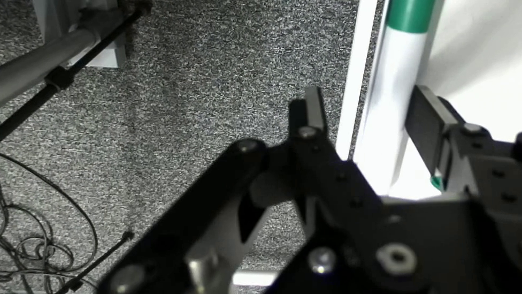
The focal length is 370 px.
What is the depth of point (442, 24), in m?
0.155
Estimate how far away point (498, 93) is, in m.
0.170
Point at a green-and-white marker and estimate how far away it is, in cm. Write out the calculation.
Position in the image: (393, 59)
Endpoints: (380, 49), (420, 58)
Apparent span = √((420 − 380)² + (58 − 49)²) = 41 px
Actual span ≈ 1.7 cm
Depth = focal length × actual span ÷ apparent span = 370 × 1.7 ÷ 41 = 15.3 cm
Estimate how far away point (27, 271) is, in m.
1.102
